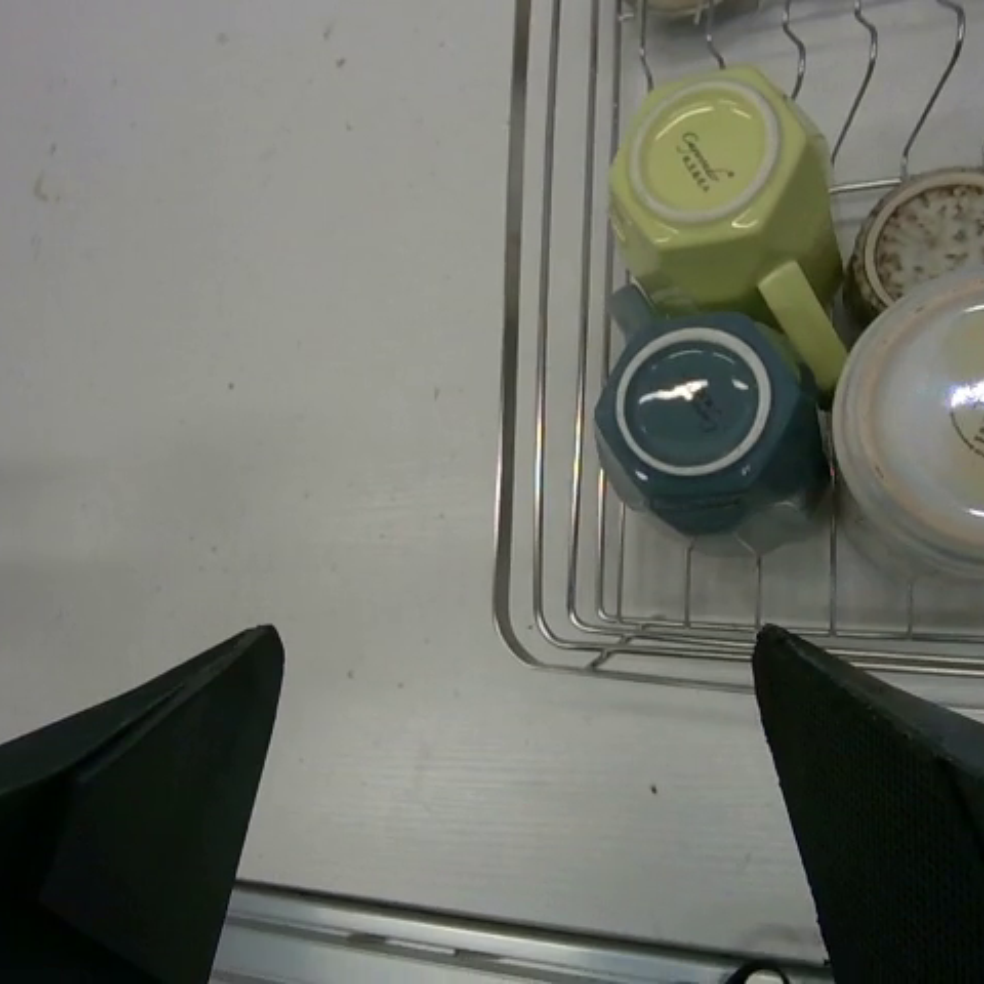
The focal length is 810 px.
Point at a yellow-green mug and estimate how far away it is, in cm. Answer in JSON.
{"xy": [722, 226], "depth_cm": 25.4}
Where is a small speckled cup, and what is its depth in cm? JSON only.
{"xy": [950, 220], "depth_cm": 29.5}
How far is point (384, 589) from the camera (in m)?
0.44
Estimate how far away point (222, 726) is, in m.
0.12
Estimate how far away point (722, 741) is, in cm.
36.6
